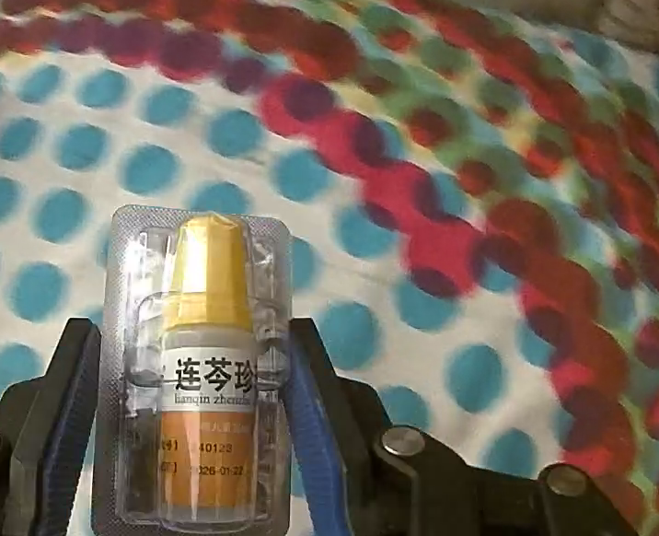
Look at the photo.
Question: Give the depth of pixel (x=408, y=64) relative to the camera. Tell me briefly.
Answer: 25.0 centimetres.

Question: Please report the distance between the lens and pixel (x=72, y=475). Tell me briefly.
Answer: Roughly 8.1 centimetres from the viewpoint.

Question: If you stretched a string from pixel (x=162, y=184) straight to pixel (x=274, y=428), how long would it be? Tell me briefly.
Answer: 13.6 centimetres

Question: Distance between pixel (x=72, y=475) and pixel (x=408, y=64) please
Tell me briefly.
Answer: Approximately 22.6 centimetres.

